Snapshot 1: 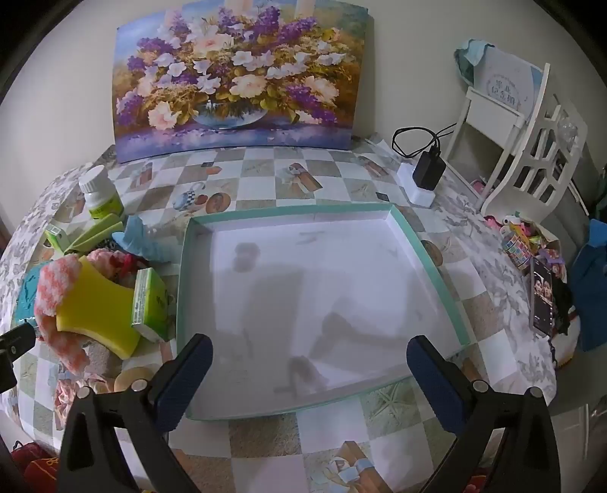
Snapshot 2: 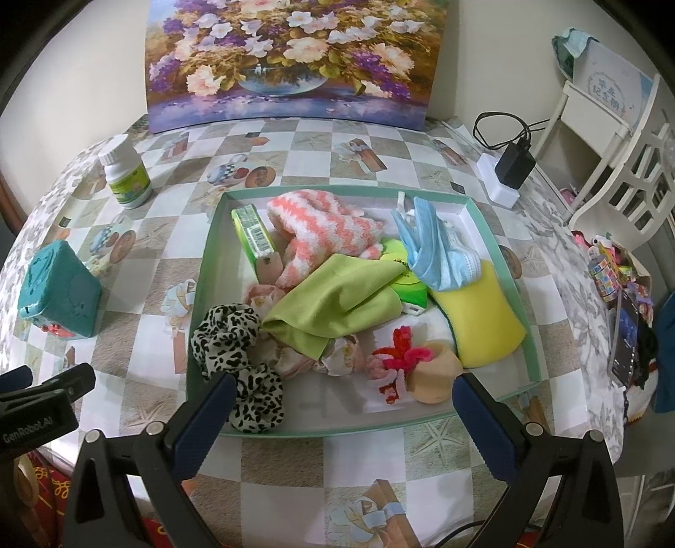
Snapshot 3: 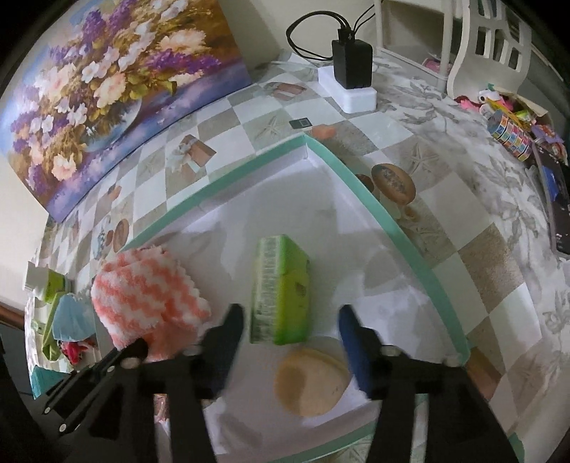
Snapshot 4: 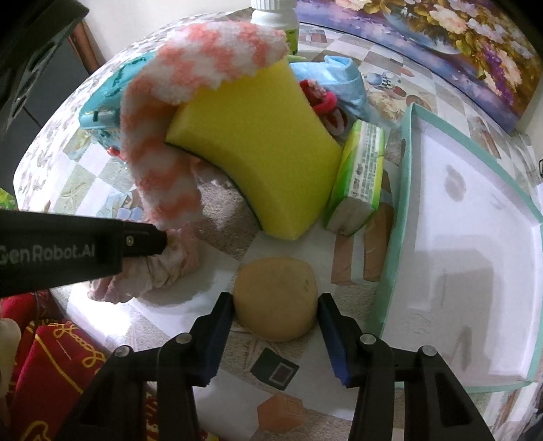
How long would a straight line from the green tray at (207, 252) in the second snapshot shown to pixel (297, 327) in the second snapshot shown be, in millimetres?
119 mm
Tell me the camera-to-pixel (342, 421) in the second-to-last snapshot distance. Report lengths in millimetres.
120 mm
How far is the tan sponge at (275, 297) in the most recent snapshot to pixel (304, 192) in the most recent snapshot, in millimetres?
57 mm
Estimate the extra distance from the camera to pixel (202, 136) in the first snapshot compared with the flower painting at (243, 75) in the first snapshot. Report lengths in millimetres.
72 mm
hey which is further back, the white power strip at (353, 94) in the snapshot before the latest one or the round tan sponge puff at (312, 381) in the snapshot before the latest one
the white power strip
